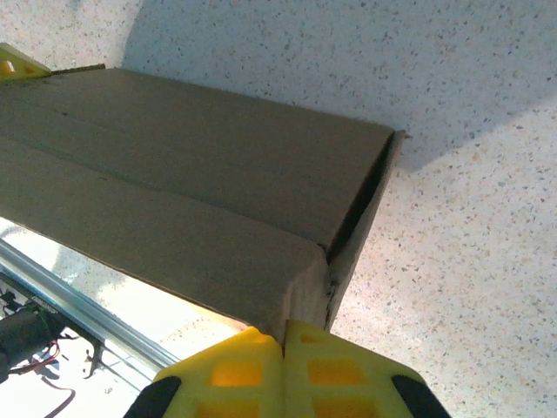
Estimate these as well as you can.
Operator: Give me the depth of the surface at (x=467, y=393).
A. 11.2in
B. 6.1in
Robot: A.
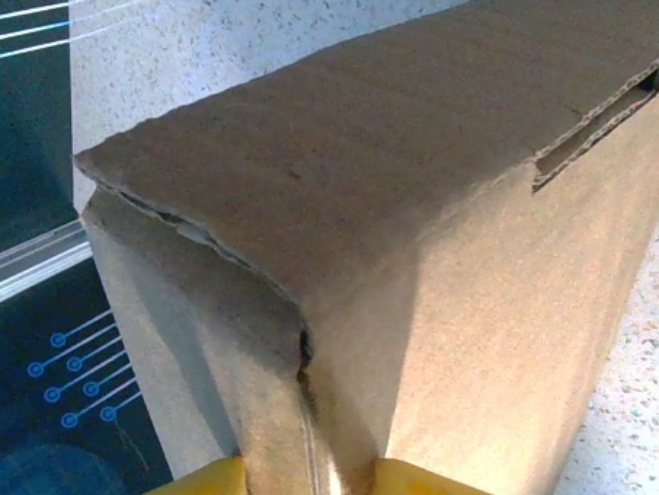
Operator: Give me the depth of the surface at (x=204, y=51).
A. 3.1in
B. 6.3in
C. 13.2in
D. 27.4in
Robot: C.
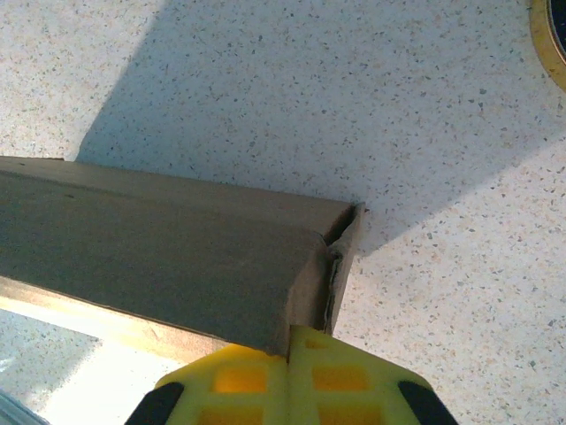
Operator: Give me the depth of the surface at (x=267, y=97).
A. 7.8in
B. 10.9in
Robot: B.
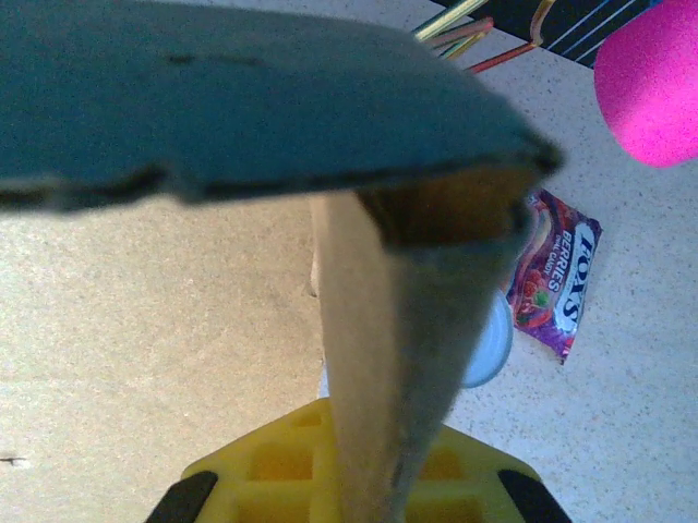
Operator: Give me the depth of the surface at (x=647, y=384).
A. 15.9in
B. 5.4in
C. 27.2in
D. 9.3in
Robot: A.
